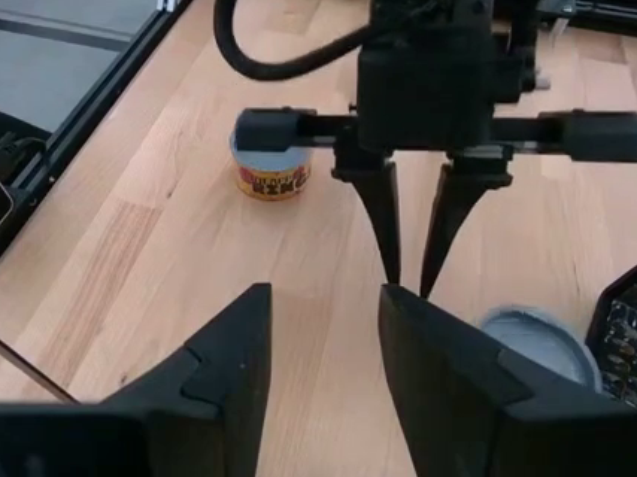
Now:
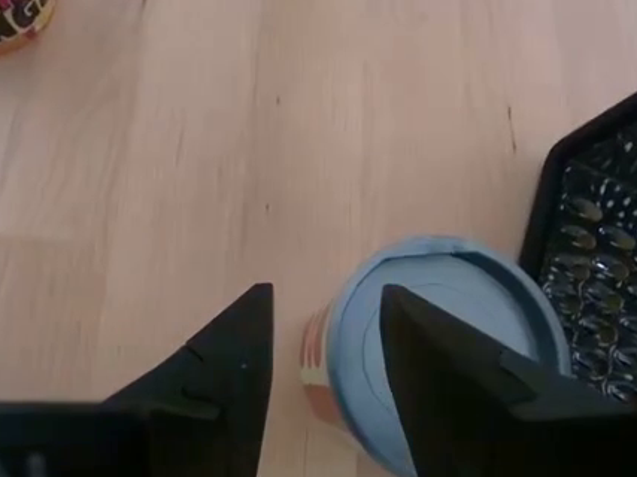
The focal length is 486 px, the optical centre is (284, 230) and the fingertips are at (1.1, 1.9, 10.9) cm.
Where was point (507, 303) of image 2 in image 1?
[569, 354]
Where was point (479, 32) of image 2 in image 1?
[555, 221]
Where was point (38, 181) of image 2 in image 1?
[296, 265]
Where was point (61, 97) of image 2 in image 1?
[311, 224]
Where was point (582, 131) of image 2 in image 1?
[618, 282]
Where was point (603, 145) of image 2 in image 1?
[629, 291]
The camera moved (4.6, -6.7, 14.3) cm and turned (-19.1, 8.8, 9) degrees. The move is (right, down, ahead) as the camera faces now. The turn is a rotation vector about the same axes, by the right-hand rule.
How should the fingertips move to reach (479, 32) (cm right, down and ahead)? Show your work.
In image 1: (555, 221)
Lens distortion: small, but the parallax is too slight for a reliable depth
Depth ≈ 22.4 cm
Right of the camera = (x − centre x) × depth / focal length = (479 − 284) × 22.4 / 486 = 9.0 cm
Down from the camera = (y − centre y) × depth / focal length = (32 − 230) × 22.4 / 486 = -9.1 cm
From the fingertips = (right, down, depth) − fingertips = (9.0, -9.1, 22.4) − (1.1, 1.9, 10.9) = (7.9, -11.0, 11.5) cm
Is that point where the fingertips would close? no
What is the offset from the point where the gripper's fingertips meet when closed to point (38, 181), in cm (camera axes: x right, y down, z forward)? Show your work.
In image 1: (296, 265)
Lens distortion: small
Without the rotation = (296, 265) rotated by (19.1, -8.8, -9) degrees = (212, 104)
Shift in x = 212 − 38 = 174 px
Pixels from centre = 212 − 284 = -72 px
Depth = (focal length × move right − pixels from centre × move ahead) / shift = (486 × 4.6 − (-72) × 14.3) / 174 = (2235.6 − (-1029.6)) / 174 = 3265.2 / 174 = 18.8 cm
Right of the camera = (x − centre x) × depth / focal length = (38 − 284) × 18.8 / 486 = -9.5 cm
Down from the camera = (y − centre y) × depth / focal length = (181 − 230) × 18.8 / 486 = -1.9 cm
From the fingertips = (right, down, depth) − fingertips = (-9.5, -1.9, 18.8) − (1.1, 1.9, 10.9) = (-10.6, -3.8, 7.9) cm
Is that point where the fingertips would close? no
